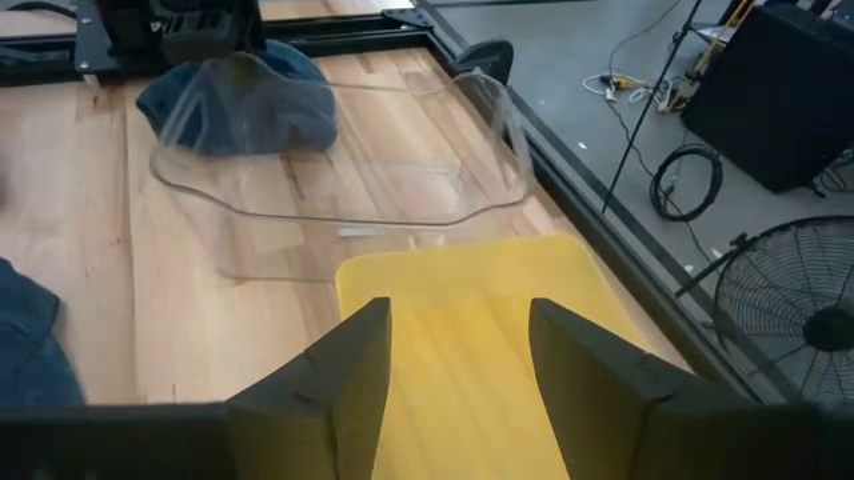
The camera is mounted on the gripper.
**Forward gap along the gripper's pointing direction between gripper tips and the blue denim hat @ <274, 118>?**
35.3 centimetres.

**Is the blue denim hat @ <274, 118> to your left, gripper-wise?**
Yes.

